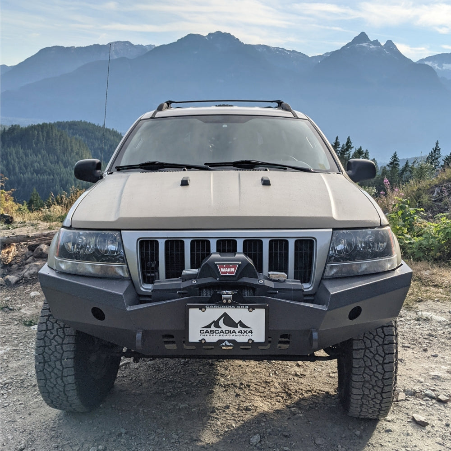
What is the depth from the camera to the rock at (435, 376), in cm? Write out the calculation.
Edge pixels: (429, 374), (442, 376)
True span parallel to the image plane ≈ 9.7 cm
Span in pixels = √((442 - 429)² + (376 - 374)²) = 13 px
Focal length ≈ 450 px
Depth = focal length · true span / span in pixels = 450 · 9.7 / 13 = 335.8 cm
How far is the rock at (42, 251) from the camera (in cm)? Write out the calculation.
Edge pixels: (33, 251), (48, 251)
True span parallel to the image plane ≈ 21.3 cm
Span in pixels = 48 - 33 = 15 px
Depth = focal length · true span / span in pixels = 450 · 21.3 / 15 = 639.0 cm
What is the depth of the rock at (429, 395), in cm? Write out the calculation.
Edge pixels: (423, 391), (435, 397)
True span parallel to the image plane ≈ 9.2 cm
Span in pixels = √((435 - 423)² + (397 - 391)²) = 13 px
Depth = focal length · true span / span in pixels = 450 · 9.2 / 13 = 318.5 cm
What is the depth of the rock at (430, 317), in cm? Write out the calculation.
Edge pixels: (416, 314), (447, 320)
True span parallel to the image plane ≈ 30.8 cm
Span in pixels = √((447 - 416)² + (320 - 314)²) = 32 px
Depth = focal length · true span / span in pixels = 450 · 30.8 / 32 = 433.1 cm
